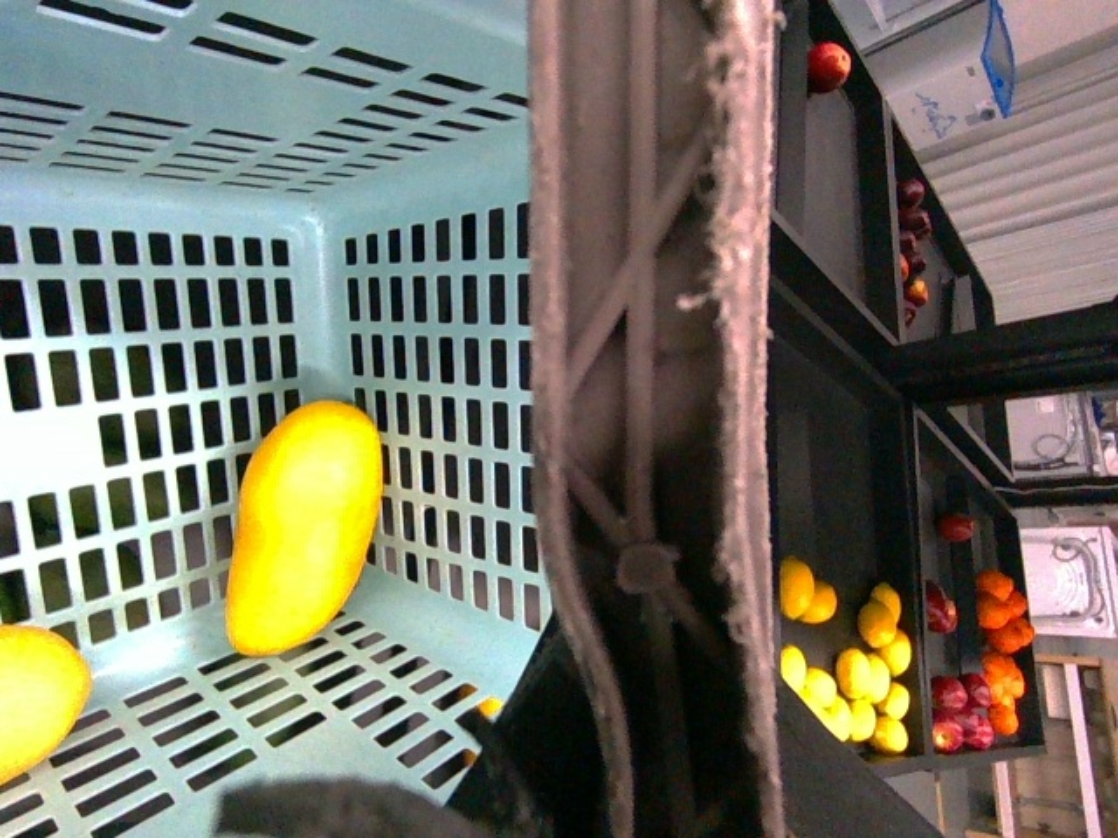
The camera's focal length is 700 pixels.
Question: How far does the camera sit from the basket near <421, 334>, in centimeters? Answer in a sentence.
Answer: The range from the camera to the basket near <421, 334> is 31 cm.

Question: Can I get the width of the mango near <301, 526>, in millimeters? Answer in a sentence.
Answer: The width across the mango near <301, 526> works out to 60 mm.

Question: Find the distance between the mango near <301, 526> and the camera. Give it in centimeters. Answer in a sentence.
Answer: In camera coordinates, the mango near <301, 526> has a depth of 30 cm.

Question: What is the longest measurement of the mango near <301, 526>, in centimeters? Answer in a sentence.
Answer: From one end to the other, the mango near <301, 526> is roughly 11 cm.

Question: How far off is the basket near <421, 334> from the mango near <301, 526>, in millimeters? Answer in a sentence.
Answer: In the real scene, the mango near <301, 526> and the basket near <421, 334> are separated by 99 mm, point to point.

